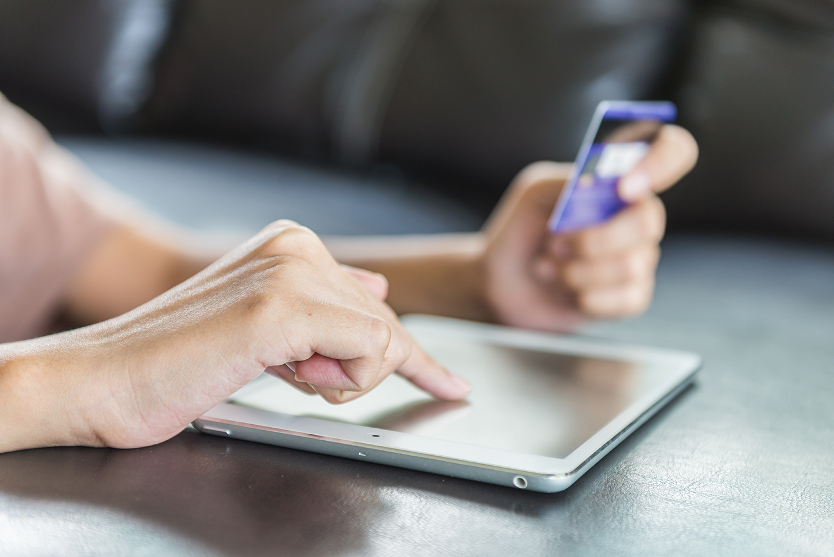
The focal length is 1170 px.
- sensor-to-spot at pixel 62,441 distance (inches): 16
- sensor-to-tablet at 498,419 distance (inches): 16
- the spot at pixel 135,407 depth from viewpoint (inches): 15
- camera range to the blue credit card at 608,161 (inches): 22
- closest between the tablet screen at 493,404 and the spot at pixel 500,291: tablet screen at 493,404
